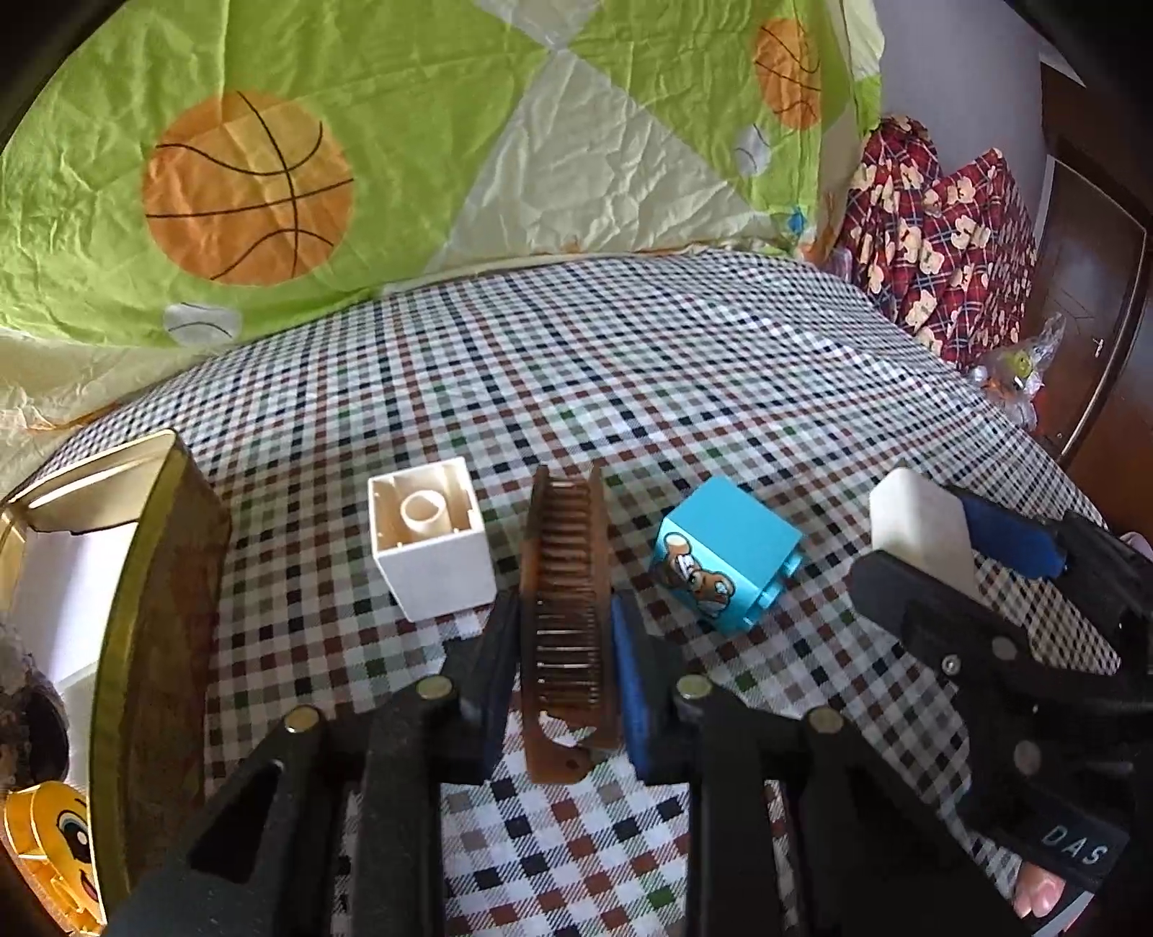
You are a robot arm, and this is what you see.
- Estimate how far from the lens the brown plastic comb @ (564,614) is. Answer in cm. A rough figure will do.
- 12 centimeters
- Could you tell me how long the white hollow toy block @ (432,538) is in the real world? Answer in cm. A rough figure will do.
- 5 centimeters
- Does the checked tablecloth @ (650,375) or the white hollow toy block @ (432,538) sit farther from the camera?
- the checked tablecloth
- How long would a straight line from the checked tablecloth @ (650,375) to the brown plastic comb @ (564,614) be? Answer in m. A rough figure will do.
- 0.17 meters
